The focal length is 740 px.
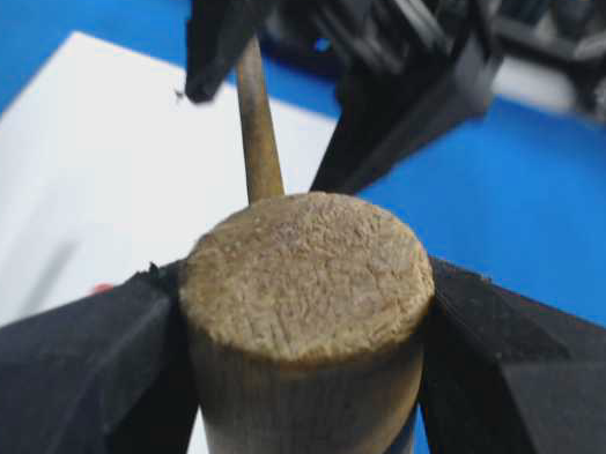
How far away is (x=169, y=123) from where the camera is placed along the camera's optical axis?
54.0 cm

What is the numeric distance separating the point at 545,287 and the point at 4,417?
500 mm

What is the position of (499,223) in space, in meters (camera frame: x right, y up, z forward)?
(0.153, 0.002, 0.584)

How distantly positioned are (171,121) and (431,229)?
205 millimetres

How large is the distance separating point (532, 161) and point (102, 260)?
1.377ft

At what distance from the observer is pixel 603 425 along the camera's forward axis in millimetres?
78

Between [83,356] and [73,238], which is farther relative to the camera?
[73,238]

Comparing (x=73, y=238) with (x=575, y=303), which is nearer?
(x=73, y=238)

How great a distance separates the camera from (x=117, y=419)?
0.330 ft

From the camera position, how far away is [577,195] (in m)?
0.651

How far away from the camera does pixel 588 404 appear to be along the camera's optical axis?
8.1 centimetres

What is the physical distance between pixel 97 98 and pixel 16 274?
17.9 centimetres

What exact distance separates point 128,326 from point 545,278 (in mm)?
486

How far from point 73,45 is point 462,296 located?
0.522m

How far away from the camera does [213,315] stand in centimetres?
11.2

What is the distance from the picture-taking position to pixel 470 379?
0.340ft

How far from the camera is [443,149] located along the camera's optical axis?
638mm

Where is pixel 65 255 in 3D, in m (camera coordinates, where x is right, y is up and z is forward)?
(-0.130, -0.016, 0.411)

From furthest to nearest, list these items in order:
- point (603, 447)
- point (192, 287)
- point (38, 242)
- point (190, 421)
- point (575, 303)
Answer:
point (575, 303)
point (38, 242)
point (190, 421)
point (192, 287)
point (603, 447)

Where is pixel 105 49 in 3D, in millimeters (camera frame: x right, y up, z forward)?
(-153, 139, 587)

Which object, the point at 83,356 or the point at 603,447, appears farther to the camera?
the point at 83,356

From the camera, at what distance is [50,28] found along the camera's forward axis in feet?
1.932

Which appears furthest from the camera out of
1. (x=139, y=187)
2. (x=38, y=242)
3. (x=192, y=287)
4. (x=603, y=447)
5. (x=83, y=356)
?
(x=139, y=187)
